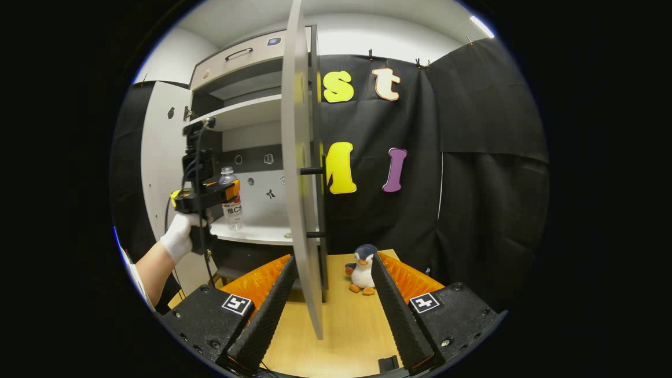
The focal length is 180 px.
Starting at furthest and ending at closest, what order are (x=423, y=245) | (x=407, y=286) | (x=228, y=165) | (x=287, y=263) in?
(x=423, y=245) > (x=228, y=165) > (x=287, y=263) > (x=407, y=286)

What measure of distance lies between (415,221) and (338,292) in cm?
76.7

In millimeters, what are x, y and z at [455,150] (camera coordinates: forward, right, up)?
(879, 759, 286)

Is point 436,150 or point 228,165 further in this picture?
point 436,150

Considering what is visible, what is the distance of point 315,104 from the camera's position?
406mm

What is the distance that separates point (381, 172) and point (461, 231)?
27.15 inches

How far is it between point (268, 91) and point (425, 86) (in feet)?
3.459

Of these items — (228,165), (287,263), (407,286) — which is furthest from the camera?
(228,165)

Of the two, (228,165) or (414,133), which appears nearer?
(228,165)

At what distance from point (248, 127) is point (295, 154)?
2.271ft

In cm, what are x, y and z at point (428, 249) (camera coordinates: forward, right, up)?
(114.9, 73.1, -52.7)

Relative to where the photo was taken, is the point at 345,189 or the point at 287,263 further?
the point at 345,189

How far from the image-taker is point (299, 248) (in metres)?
0.198

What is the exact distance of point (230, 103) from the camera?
63.0cm

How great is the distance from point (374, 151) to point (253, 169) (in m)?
0.667

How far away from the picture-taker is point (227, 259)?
65.4 cm

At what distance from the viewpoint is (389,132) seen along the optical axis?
97.3cm

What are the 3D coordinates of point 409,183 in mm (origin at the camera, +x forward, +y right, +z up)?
(1046, 468, 46)

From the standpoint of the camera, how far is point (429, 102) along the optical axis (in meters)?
0.931

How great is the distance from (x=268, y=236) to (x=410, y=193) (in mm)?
884

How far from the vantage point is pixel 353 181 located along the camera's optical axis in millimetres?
1015

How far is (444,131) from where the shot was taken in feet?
3.050

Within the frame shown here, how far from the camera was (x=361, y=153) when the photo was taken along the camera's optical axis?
0.984 metres
